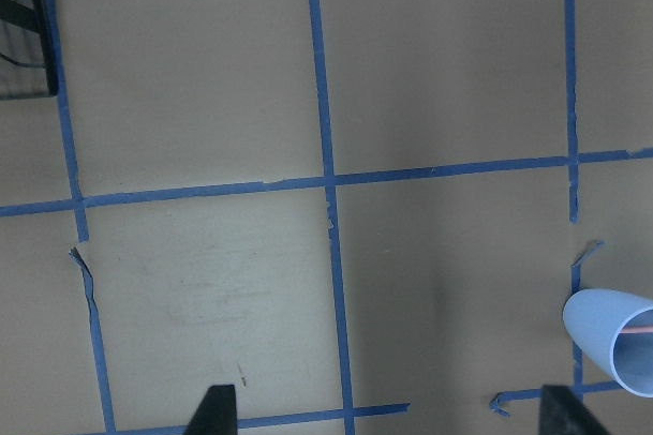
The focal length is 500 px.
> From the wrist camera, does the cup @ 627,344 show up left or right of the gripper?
right
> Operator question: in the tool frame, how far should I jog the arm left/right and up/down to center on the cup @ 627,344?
255 mm to the right and 98 mm down.
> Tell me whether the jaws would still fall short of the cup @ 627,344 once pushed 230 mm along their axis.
Yes.
